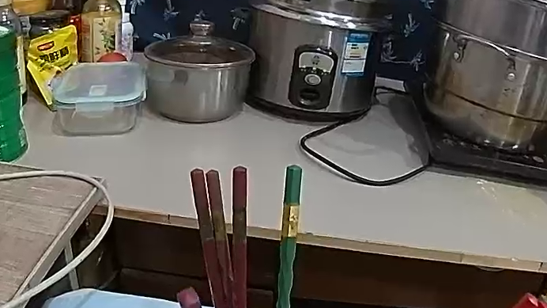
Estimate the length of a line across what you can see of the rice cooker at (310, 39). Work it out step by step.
Real span ≈ 22.5 cm
Edge pixels: (250, 32), (379, 49)
Span in the image = sqrt((379 - 250)^2 + (49 - 32)^2) = 130 px
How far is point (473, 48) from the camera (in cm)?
67.8
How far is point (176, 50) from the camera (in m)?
0.753
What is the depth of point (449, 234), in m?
0.609
